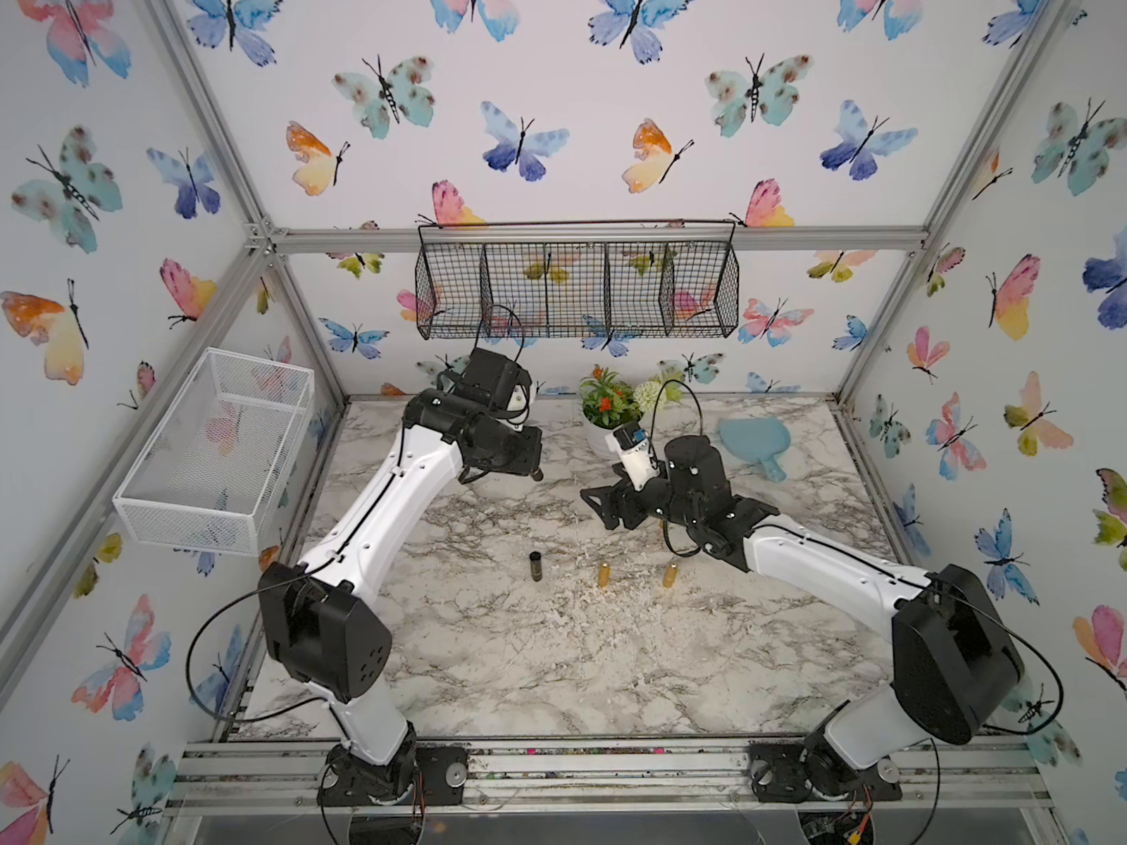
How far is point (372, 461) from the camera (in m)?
1.124
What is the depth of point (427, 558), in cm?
98.1
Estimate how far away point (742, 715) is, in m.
0.811
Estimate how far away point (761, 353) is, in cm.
117.2
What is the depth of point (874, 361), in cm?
115.7
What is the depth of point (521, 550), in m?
0.986
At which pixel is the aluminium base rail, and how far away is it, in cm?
(213, 774), 76.3 cm
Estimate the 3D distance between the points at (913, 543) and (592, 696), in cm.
70.3
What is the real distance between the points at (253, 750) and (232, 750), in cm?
3.1
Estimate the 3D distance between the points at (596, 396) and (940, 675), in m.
0.682
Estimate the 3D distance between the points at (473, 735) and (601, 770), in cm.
19.6
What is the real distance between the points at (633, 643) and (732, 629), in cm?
16.9
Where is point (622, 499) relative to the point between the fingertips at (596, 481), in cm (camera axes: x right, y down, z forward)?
3.0, 1.9, -10.3
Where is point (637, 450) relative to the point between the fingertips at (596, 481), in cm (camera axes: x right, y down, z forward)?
5.1, -5.0, -11.0
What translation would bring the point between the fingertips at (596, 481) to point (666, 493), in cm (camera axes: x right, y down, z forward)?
8.9, 0.9, -11.6
